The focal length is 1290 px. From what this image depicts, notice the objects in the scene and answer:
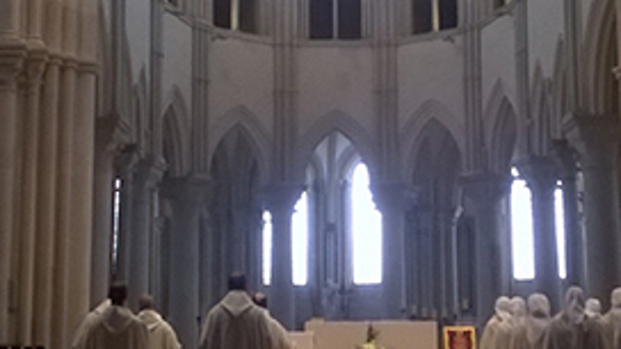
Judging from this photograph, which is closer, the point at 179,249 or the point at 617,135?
the point at 617,135

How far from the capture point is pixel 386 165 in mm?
34158

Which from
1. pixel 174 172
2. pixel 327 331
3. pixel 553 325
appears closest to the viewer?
pixel 553 325

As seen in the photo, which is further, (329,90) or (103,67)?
(329,90)

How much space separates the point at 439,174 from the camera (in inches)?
1446

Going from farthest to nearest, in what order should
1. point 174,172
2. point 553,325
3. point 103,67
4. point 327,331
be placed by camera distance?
point 174,172 → point 103,67 → point 327,331 → point 553,325

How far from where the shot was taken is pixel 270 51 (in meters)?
34.7

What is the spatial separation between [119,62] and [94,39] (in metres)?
5.64

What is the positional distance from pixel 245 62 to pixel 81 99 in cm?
1450

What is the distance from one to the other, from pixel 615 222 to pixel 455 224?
39.7ft

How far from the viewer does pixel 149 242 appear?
99.2ft

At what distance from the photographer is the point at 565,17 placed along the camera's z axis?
2550cm

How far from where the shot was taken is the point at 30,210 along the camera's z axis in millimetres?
18614

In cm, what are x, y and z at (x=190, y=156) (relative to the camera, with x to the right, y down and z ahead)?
(-302, -46, 3281)

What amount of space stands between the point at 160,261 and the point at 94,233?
12.0m

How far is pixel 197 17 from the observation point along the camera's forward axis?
33.0 m

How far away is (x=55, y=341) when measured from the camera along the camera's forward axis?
1880 cm

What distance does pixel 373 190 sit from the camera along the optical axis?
34682 millimetres

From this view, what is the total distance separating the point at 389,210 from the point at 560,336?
21.6 metres

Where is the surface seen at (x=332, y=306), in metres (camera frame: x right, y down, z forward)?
(0.66, 3.99, 38.89)

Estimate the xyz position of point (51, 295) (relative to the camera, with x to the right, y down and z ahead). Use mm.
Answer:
(-3724, 1743, 18827)

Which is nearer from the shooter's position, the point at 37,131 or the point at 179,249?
the point at 37,131

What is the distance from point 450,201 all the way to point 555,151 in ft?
32.5
